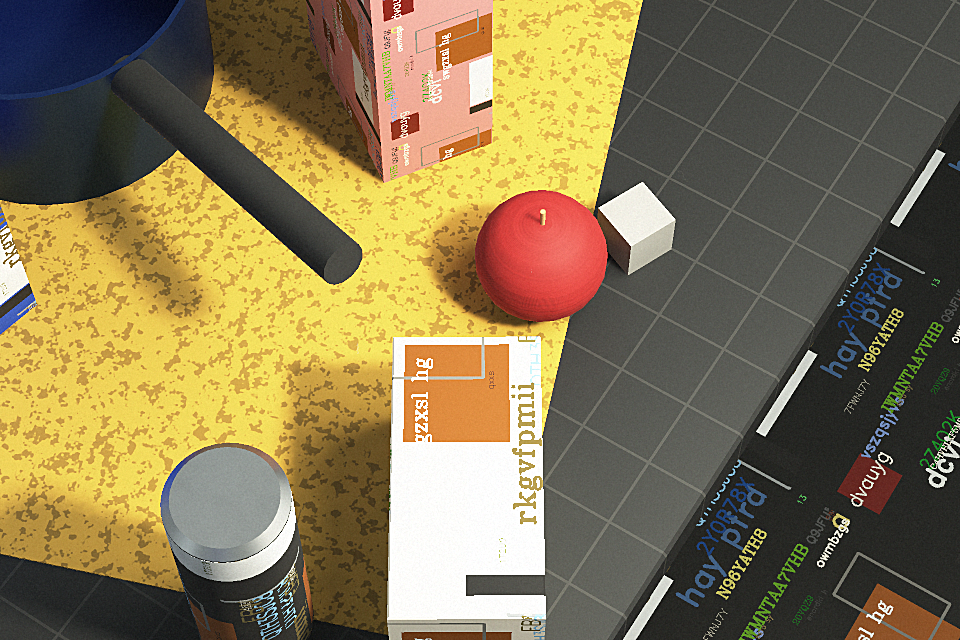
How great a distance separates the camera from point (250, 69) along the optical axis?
3.638 ft

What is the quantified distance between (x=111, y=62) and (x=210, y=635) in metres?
0.35

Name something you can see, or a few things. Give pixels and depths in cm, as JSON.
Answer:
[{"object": "can", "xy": [237, 545], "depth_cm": 82.5}]

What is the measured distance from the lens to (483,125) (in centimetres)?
106.6

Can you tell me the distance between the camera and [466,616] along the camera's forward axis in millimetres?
869

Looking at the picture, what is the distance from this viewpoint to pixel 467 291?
3.411 ft

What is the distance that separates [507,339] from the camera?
935 millimetres

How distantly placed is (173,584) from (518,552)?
0.18 metres

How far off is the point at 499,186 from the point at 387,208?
0.193 feet

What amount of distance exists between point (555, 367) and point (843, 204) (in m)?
0.18

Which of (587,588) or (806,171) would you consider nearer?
(587,588)

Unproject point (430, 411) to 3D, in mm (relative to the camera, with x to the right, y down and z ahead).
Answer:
(-22, 40, 917)

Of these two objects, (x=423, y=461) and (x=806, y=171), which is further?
(x=806, y=171)

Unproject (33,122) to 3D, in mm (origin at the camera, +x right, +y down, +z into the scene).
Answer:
(-215, -95, 1001)

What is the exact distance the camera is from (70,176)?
104.6cm

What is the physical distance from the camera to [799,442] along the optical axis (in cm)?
204.6

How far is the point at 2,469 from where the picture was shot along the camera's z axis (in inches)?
39.01

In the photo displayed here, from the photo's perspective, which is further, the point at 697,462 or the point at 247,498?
the point at 697,462
